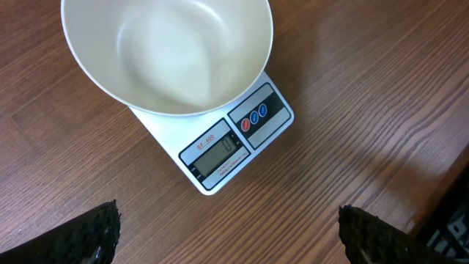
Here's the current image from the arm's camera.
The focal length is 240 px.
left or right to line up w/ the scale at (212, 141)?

Left.

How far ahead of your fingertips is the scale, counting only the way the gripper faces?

Approx. 16.8 centimetres.

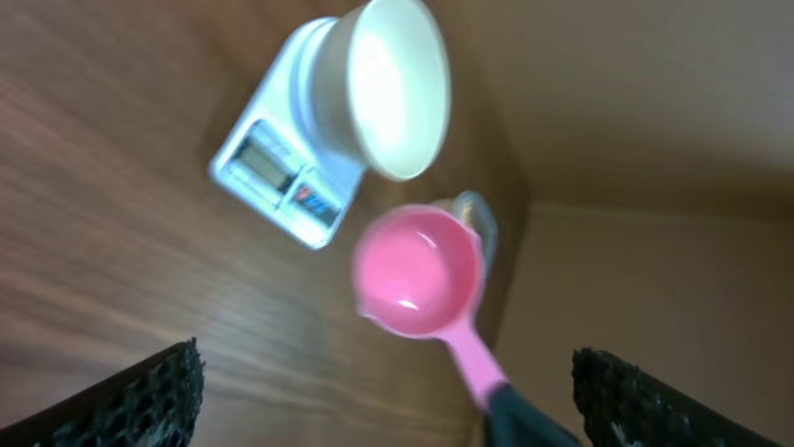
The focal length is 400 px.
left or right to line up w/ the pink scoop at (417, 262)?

Right.

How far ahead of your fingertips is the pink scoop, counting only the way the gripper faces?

Approx. 15.0 centimetres.

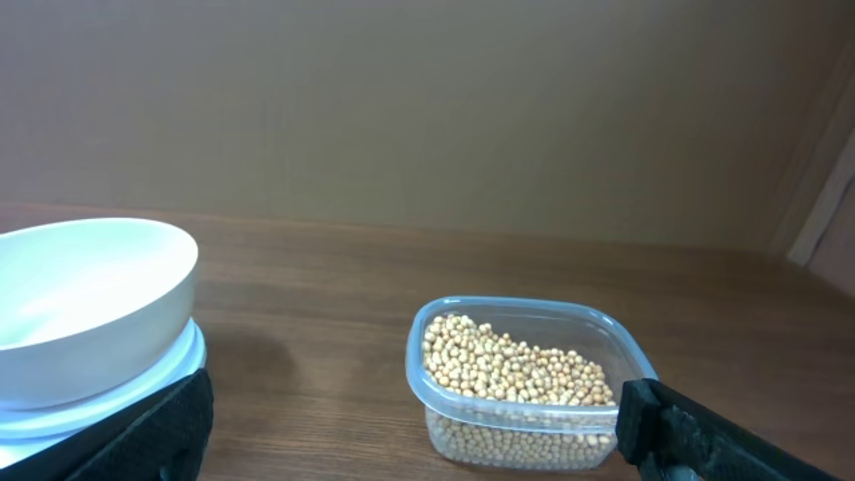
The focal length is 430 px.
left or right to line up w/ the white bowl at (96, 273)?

Left.

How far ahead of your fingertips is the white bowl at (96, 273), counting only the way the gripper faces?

Approx. 23.7 centimetres.

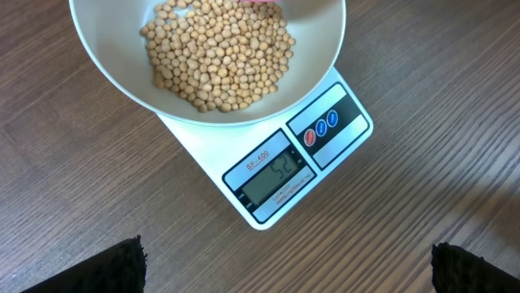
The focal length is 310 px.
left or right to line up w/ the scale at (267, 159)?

Left.

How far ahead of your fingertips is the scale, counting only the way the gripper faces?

Approx. 16.8 centimetres.

